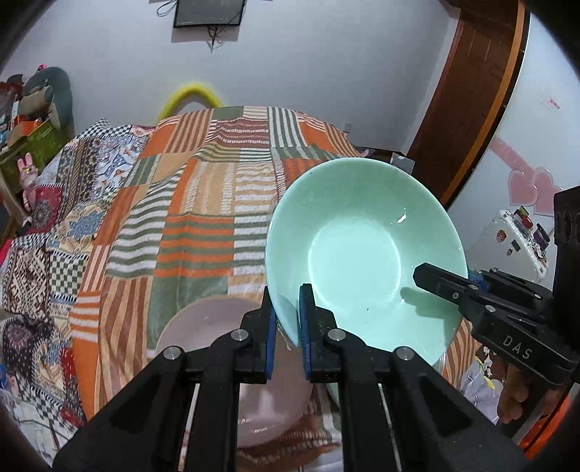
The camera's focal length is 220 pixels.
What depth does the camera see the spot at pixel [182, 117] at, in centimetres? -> 64.2 cm
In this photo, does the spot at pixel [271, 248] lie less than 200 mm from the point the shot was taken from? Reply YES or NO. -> YES
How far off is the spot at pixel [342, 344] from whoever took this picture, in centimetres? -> 7.1 cm
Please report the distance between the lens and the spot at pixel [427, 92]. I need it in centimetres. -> 159.1 cm
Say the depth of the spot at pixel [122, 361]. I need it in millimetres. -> 169 mm
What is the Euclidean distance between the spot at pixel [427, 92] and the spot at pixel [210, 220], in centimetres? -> 241.5 cm
